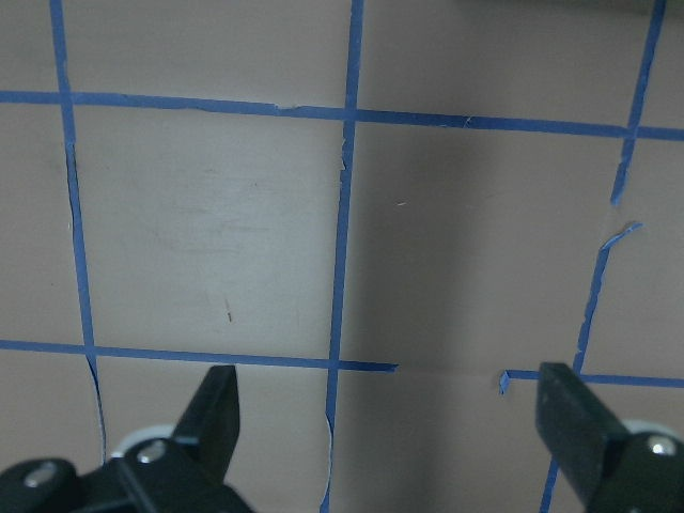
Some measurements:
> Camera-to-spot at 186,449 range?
roughly 0.108 m
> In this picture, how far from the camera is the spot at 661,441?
roughly 0.098 m
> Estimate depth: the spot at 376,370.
roughly 0.492 m
